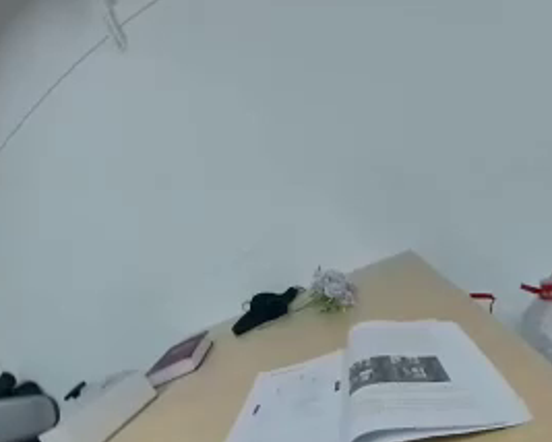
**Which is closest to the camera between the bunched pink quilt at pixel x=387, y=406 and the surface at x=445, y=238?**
Not in this picture.

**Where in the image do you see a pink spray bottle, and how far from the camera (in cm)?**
Not in the image.

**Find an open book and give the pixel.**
x=366, y=391

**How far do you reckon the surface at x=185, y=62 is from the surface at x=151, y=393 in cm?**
119 centimeters.

